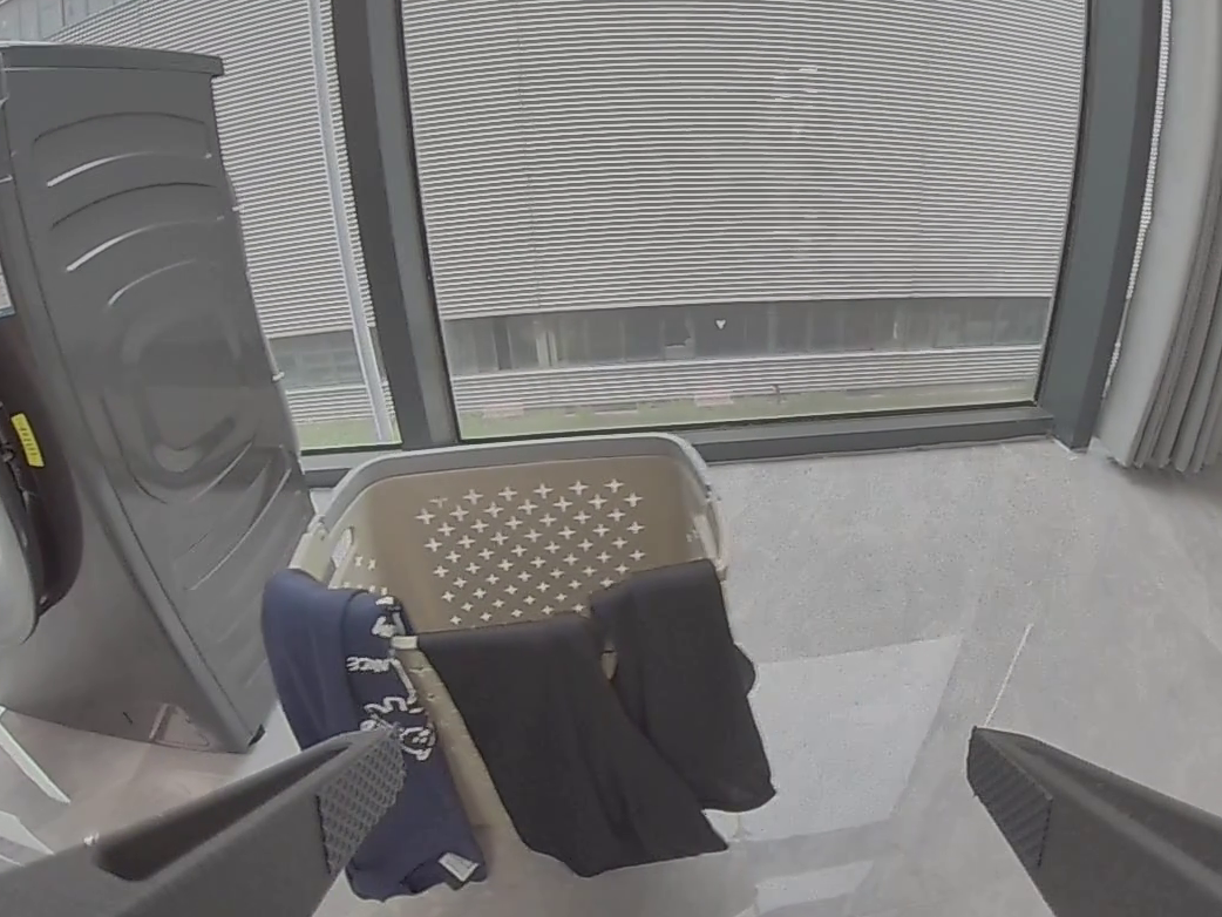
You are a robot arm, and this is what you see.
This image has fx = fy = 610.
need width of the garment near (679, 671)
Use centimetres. 10cm or so.
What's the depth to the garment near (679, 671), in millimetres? I'd say 446mm.
